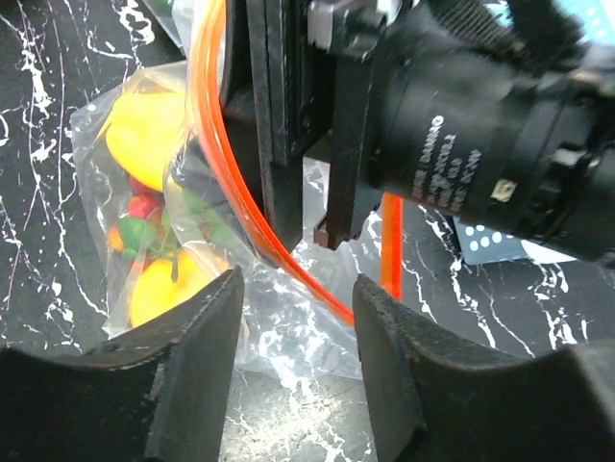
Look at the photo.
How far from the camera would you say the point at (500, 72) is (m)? 0.102 metres
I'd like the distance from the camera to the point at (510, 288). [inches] 14.7 inches
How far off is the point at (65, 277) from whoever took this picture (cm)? 27.7 centimetres
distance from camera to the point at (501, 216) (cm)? 11.3 centimetres
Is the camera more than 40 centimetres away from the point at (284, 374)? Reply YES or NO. NO
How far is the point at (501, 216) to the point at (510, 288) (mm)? 306 millimetres
